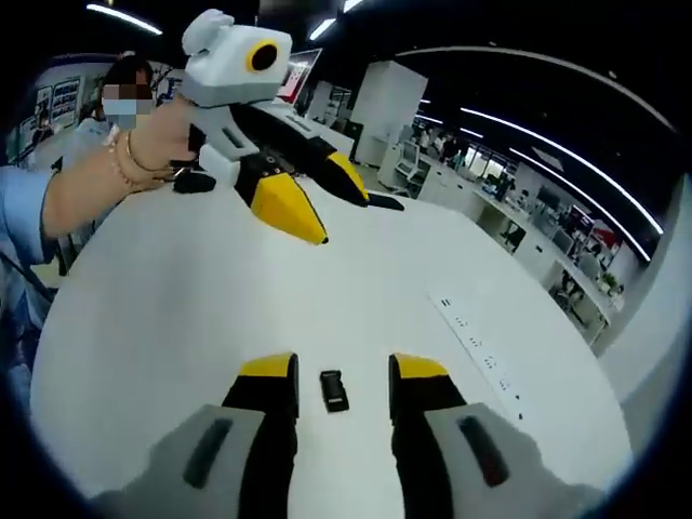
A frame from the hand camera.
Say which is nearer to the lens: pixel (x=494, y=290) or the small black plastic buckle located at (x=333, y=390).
the small black plastic buckle located at (x=333, y=390)
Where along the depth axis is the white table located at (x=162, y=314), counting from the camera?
17.3 centimeters
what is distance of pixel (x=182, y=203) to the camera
33.7 centimeters
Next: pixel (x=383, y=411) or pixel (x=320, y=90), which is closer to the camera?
pixel (x=383, y=411)
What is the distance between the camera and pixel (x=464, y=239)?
60.7 centimeters
